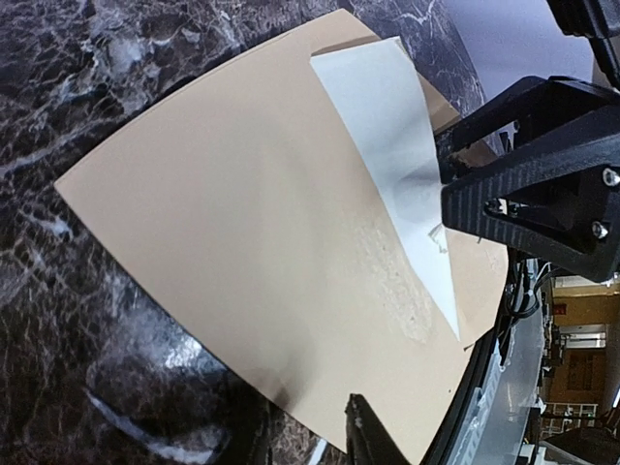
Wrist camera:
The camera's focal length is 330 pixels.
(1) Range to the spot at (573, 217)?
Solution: about 10.0 cm
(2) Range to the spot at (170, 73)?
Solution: about 8.4 cm
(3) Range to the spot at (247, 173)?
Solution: about 9.8 cm
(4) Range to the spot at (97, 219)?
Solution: about 6.9 cm
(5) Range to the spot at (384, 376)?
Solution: about 13.4 cm
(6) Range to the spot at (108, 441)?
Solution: about 6.2 cm
